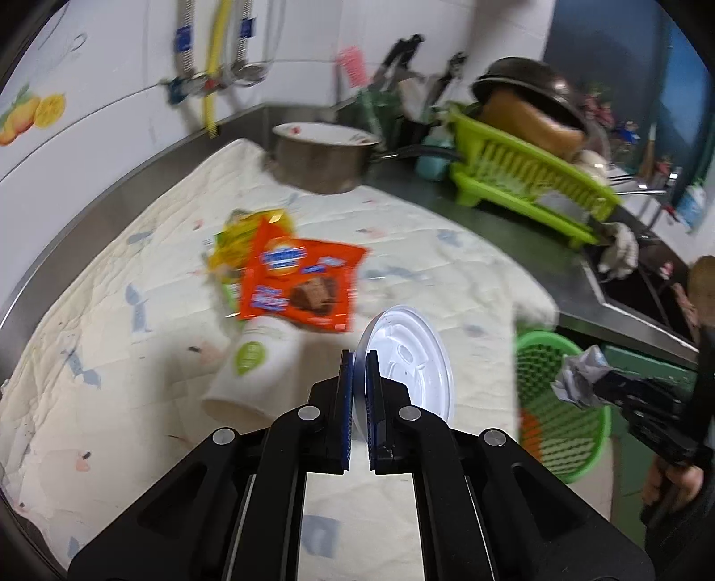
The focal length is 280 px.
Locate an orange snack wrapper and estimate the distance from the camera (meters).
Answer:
(300, 282), 0.223 meters

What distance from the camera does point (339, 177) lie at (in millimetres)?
433

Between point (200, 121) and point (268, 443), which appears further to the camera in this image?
point (200, 121)

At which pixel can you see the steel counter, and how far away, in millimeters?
(447, 201), 518 millimeters

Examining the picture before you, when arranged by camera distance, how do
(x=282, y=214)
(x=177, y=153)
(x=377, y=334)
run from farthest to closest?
1. (x=177, y=153)
2. (x=282, y=214)
3. (x=377, y=334)

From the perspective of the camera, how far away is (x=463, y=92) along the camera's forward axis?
1.847 ft

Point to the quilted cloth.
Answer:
[112, 313]

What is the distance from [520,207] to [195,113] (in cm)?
62.6

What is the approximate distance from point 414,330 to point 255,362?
109mm

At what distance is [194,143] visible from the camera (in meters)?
0.337

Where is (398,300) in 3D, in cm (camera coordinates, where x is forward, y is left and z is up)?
(31.3, -4.4, -1.3)

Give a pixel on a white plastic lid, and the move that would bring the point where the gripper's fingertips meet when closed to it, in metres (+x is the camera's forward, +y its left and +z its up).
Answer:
(409,358), offset (0.042, -0.032, -0.010)

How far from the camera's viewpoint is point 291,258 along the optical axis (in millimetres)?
216

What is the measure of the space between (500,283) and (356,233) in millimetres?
219

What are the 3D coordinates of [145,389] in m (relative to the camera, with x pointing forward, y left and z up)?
(0.193, 0.208, -0.097)

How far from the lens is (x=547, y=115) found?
0.330 metres

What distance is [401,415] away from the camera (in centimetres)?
7.5

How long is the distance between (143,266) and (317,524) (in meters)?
0.359

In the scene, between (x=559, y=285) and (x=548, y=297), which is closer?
(x=548, y=297)

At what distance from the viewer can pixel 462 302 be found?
32.4 cm

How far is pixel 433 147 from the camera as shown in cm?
43.5

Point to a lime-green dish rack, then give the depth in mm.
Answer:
[532, 183], 433 mm

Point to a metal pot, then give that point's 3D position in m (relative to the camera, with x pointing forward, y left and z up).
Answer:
(320, 157), at (0.399, 0.063, 0.209)
